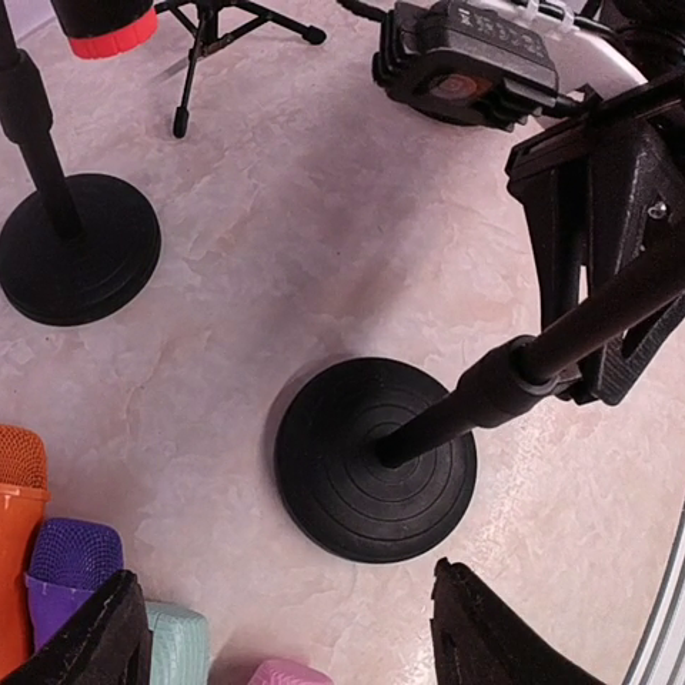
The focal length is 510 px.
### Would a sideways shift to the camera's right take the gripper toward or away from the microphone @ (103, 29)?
Away from

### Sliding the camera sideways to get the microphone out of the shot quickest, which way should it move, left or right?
Right

